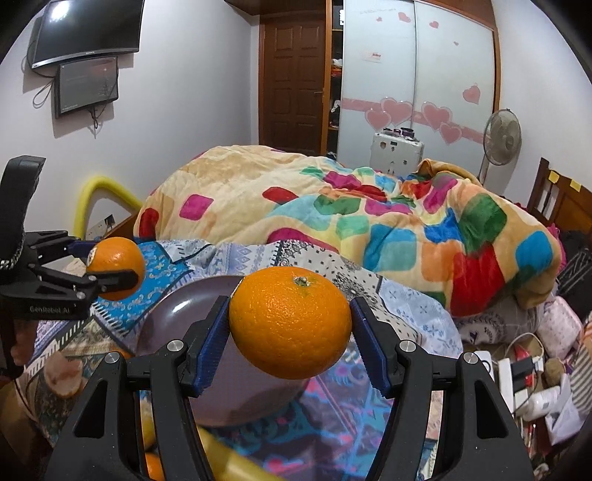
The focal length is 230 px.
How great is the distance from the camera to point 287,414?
0.17 meters

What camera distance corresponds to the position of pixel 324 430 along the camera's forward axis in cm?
15.1

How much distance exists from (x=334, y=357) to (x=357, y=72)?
203.5 centimetres

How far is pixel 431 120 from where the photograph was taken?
138.5 centimetres

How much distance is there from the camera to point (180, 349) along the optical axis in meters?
0.07

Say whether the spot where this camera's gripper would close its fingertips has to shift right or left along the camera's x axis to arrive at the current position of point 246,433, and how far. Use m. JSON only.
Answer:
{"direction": "left", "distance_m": 0.038}

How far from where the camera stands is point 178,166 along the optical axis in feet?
5.15

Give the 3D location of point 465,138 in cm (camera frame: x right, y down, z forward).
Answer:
(146.7, -89.3, 132.3)

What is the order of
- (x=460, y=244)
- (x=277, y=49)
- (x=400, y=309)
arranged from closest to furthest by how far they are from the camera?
(x=400, y=309) → (x=460, y=244) → (x=277, y=49)

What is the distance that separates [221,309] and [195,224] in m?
0.50

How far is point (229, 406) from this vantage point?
0.16 metres

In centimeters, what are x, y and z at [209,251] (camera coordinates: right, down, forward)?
(-16.8, 1.2, 46.3)

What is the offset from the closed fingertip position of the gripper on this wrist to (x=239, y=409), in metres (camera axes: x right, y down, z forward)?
(-0.043, 0.103, 0.026)

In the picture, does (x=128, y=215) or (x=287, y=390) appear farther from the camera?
(x=128, y=215)

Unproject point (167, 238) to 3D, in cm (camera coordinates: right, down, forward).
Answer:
(-34.0, -1.9, 57.8)

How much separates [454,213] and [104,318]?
2.637 ft

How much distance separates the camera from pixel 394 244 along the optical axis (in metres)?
0.46

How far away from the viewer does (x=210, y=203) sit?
576mm

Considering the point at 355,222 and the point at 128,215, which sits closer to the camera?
the point at 355,222

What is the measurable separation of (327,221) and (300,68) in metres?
2.34

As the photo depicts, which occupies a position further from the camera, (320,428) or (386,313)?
(386,313)

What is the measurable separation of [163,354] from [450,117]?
212.5 centimetres

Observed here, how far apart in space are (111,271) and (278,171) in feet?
2.33

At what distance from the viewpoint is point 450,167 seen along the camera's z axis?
2.391 ft

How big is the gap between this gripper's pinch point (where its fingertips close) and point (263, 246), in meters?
0.32

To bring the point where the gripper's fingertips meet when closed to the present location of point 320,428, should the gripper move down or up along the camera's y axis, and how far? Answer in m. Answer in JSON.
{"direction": "down", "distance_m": 0.124}

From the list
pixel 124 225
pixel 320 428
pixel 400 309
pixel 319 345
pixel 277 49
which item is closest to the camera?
pixel 319 345
